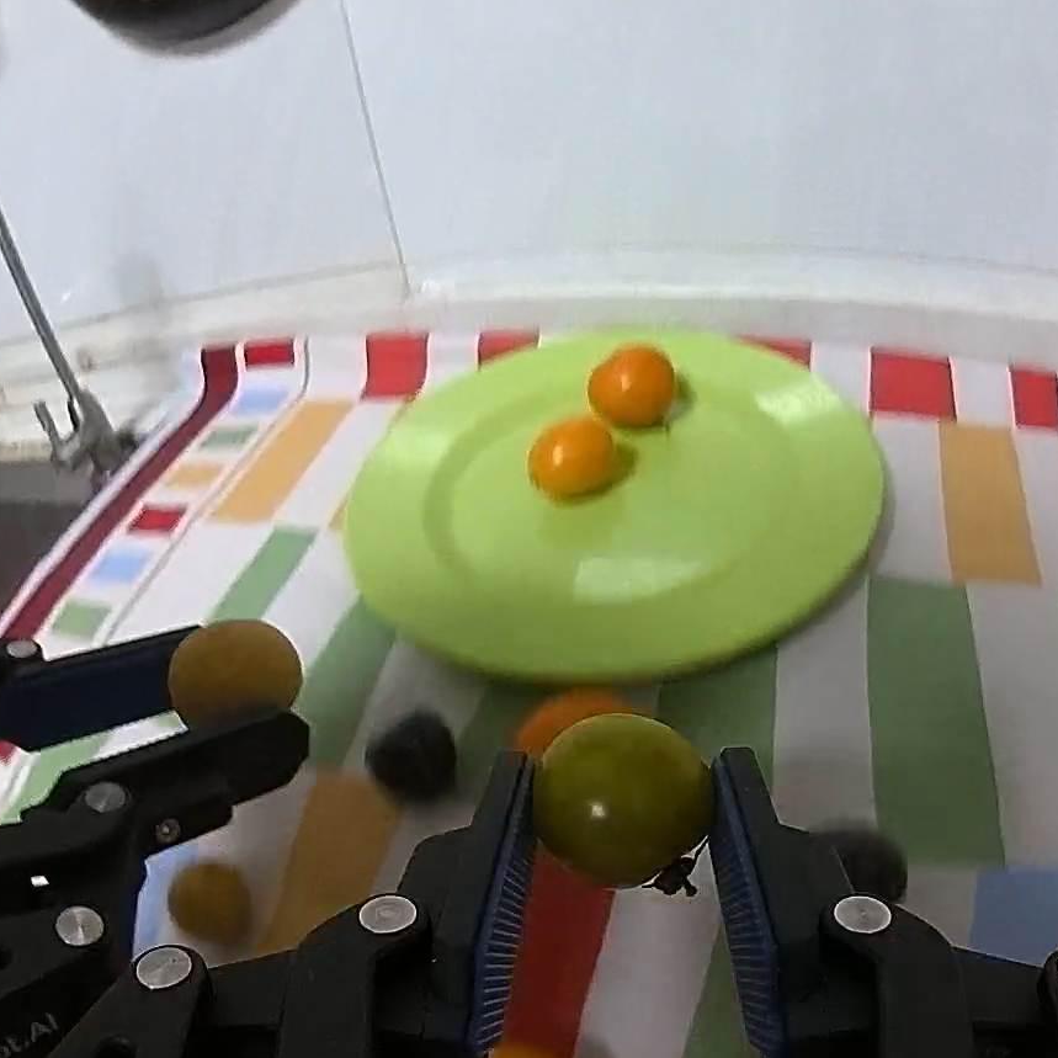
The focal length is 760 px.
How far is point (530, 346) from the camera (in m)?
0.392
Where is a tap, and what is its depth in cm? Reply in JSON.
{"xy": [95, 447], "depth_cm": 41.1}
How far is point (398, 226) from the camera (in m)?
0.381
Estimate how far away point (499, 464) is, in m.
0.335
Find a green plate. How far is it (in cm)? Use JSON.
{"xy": [745, 508], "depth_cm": 29.7}
